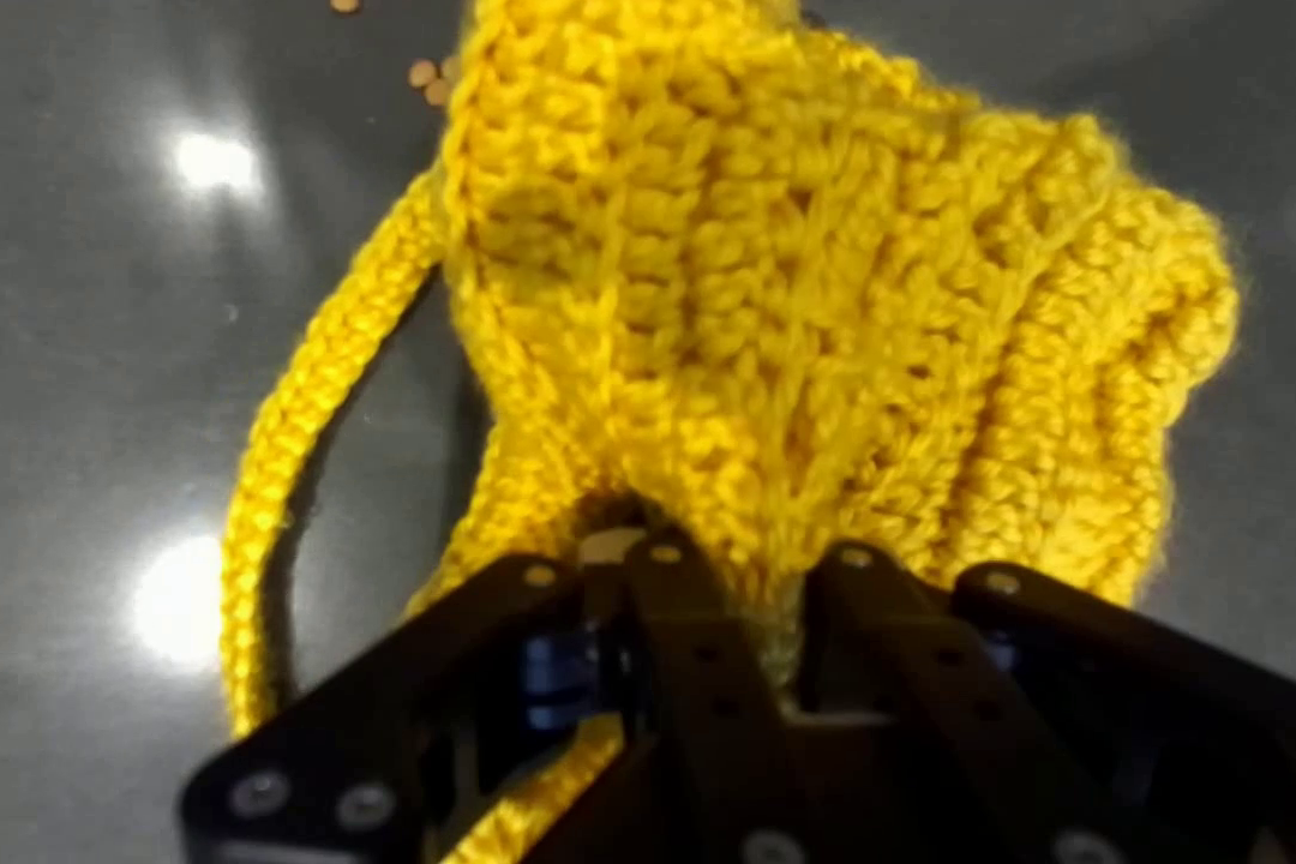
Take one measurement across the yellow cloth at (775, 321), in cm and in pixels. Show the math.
Physical size ≈ 16.7 cm
Edge pixels: (283, 376), (1229, 271)
Size in pixels = √((1229 − 283)² + (376 − 271)²) = 952 px
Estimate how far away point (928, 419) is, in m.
0.14
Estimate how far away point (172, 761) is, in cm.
17.4
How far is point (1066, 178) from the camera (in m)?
0.13
